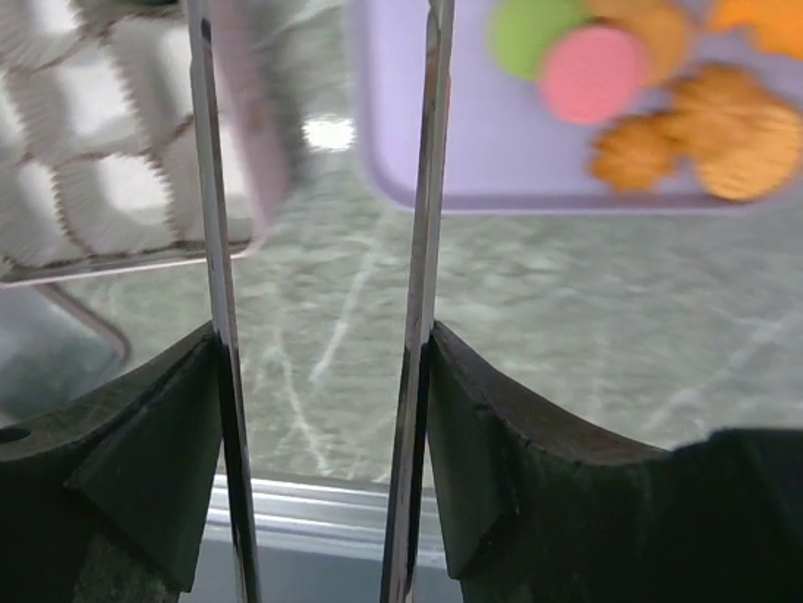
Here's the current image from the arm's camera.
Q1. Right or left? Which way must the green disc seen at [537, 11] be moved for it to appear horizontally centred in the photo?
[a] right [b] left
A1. [b]

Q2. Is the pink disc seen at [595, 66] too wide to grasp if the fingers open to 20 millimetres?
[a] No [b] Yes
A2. [b]

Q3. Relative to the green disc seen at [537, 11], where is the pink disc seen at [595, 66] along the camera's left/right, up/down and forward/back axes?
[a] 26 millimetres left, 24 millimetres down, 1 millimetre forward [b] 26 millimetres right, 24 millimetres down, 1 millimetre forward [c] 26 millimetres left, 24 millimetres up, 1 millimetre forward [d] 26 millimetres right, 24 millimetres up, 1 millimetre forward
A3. [b]

